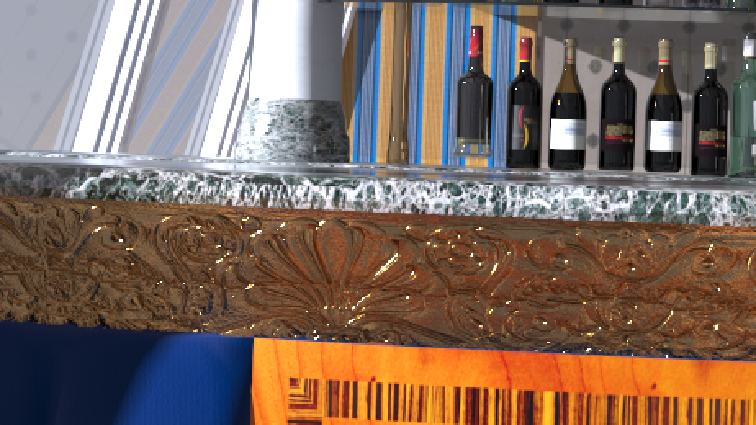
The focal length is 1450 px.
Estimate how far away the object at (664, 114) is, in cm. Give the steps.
Endpoints: (664, 39), (663, 172)
True span ≈ 24.4 cm
Apparent span = √((664 - 663)² + (172 - 39)²) = 133 px
Distance = focal length · true span / apparent span = 1450 · 24.4 / 133 = 266.0 cm
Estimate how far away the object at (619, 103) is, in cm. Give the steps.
Endpoints: (620, 36), (615, 170)
True span ≈ 24.5 cm
Apparent span = √((620 - 615)² + (170 - 36)²) = 134 px
Distance = focal length · true span / apparent span = 1450 · 24.5 / 134 = 265.1 cm
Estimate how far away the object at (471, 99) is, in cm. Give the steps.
Endpoints: (478, 25), (472, 156)
True span ≈ 24.2 cm
Apparent span = √((478 - 472)² + (156 - 25)²) = 131 px
Distance = focal length · true span / apparent span = 1450 · 24.2 / 131 = 267.9 cm
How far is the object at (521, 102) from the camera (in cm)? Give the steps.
Endpoints: (527, 36), (522, 169)
True span ≈ 24.5 cm
Apparent span = √((527 - 522)² + (169 - 36)²) = 133 px
Distance = focal length · true span / apparent span = 1450 · 24.5 / 133 = 267.1 cm
